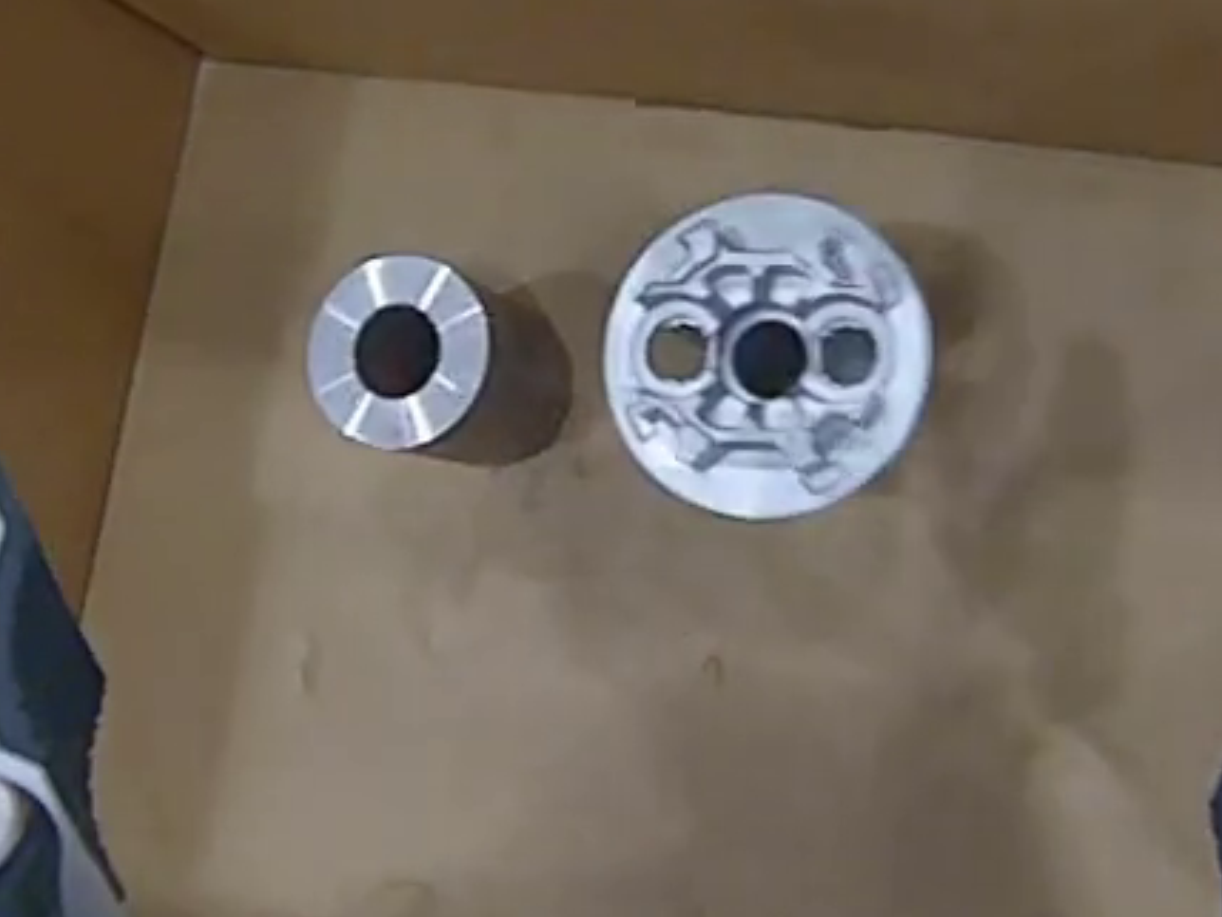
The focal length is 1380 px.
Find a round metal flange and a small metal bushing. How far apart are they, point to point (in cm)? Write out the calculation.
Round metal flange: pixel (759, 340), depth ≈ 24.7 cm
Small metal bushing: pixel (431, 360), depth ≈ 27.9 cm
Difference in the image plane ≈ 6.6 cm
Depth difference = 27.9 - 24.7 = 3.2 cm
Total distance = √(difference in the image plane² + depth difference²) = √(6.6² + 3.2²) = 7.3 cm
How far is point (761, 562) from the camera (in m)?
0.298
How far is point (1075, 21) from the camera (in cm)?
22.9
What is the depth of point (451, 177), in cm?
32.6
